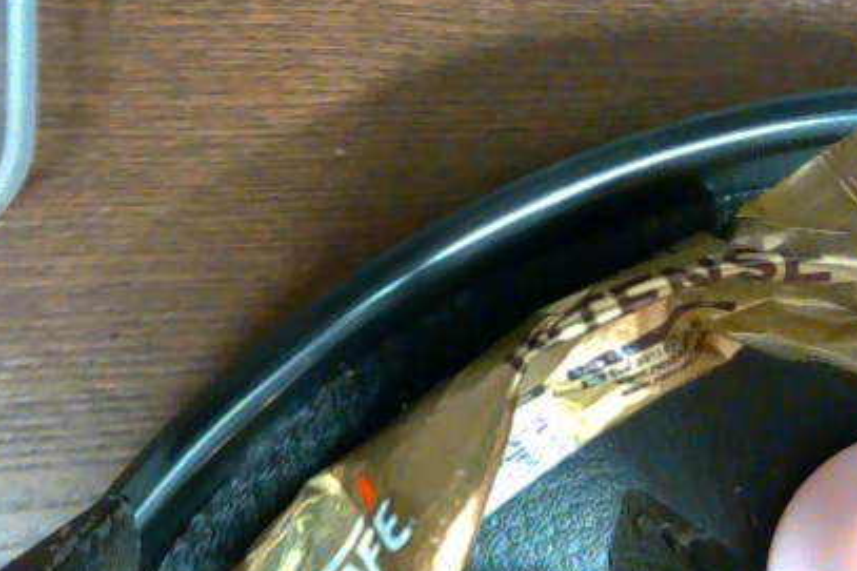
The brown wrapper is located 3.0 inches from the end effector's fingertips.
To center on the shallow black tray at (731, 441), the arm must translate right.
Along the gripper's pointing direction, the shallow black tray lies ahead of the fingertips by 1.6 inches.
